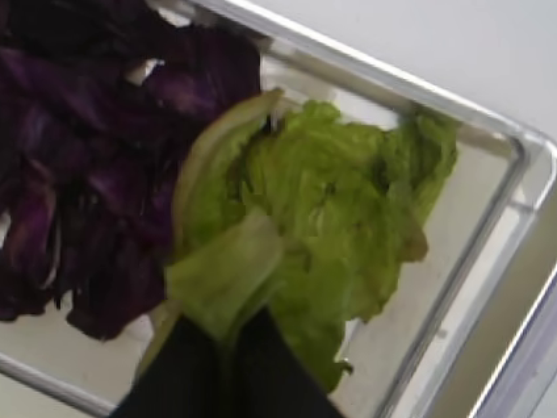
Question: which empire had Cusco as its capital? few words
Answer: The Inca Empire

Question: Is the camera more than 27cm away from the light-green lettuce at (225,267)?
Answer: No.

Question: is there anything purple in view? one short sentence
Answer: Yes, there are dark purple leaves on the left.

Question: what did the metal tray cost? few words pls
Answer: Can't tell from the photo

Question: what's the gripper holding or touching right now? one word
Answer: Lettuce

